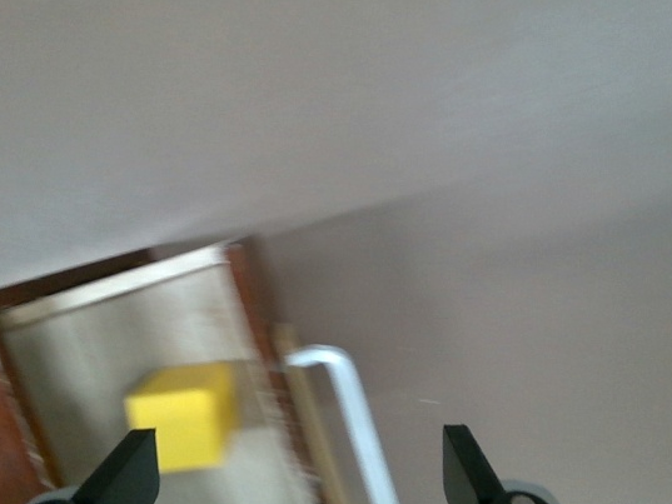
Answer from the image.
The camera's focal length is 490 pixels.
### I need to know which is nearer the camera, the white handle located at (x=363, y=428) or pixel (x=392, y=193).
The white handle located at (x=363, y=428) is closer to the camera.

### I need to know which is nearer the camera, pixel (x=148, y=399) or pixel (x=586, y=437).
Pixel (x=148, y=399) is closer to the camera.

### What's the z-distance of pixel (x=76, y=179) from the camera?
The depth is 43.8 cm.

### I'm checking: pixel (x=537, y=394) further than 100 cm from the camera?
no

### Give me the depth of pixel (x=332, y=288).
Around 43.9 cm.

### Estimate the real-world distance between pixel (x=76, y=179) and pixel (x=148, y=399).
25.0 cm or so.

### Say the depth of pixel (x=617, y=90).
The depth is 40.2 cm.

